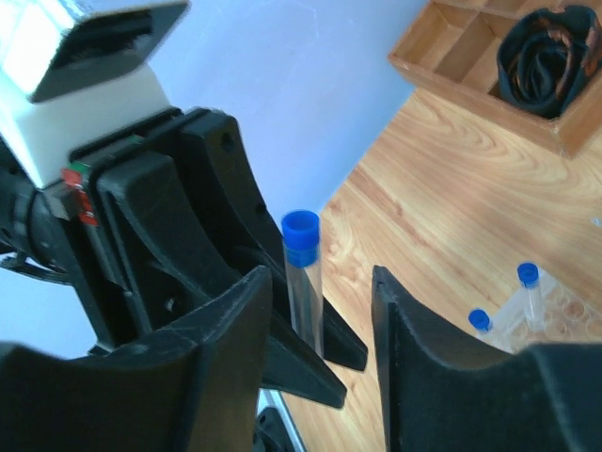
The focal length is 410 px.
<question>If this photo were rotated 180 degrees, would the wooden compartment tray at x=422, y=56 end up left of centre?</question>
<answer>yes</answer>
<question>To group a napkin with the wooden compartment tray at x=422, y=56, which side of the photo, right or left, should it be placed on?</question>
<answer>right</answer>
